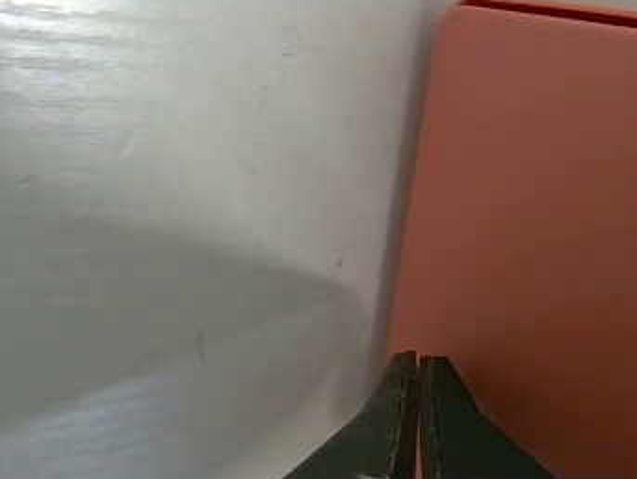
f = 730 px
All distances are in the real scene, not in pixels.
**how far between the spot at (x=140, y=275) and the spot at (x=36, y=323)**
Approx. 1.8 cm.

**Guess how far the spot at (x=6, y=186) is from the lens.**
Approx. 11.9 cm.

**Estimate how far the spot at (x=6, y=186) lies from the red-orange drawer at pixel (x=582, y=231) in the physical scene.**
Approx. 9.2 cm.

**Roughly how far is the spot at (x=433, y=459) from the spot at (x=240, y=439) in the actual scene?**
Approx. 8.1 cm.

